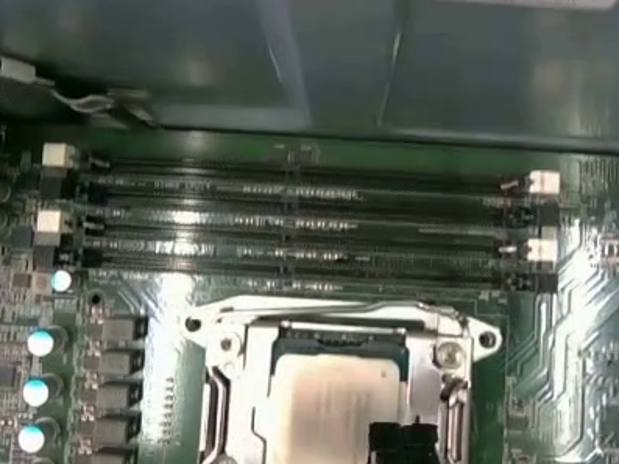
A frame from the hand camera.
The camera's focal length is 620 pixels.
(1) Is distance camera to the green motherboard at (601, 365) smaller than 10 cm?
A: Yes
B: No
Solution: B: No
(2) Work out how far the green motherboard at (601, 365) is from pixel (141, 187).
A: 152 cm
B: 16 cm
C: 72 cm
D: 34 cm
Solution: B: 16 cm
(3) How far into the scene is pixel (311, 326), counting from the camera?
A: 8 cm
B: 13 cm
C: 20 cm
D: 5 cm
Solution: C: 20 cm
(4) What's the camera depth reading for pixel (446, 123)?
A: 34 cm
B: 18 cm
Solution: B: 18 cm
